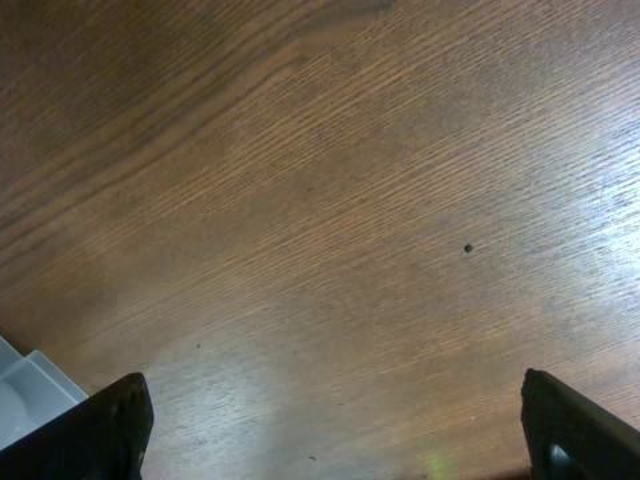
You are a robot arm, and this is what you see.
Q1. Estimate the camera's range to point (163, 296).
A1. 269 millimetres.

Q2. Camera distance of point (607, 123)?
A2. 195 millimetres.

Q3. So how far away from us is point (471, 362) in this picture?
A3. 261 millimetres.

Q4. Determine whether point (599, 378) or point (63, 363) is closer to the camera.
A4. Point (599, 378).

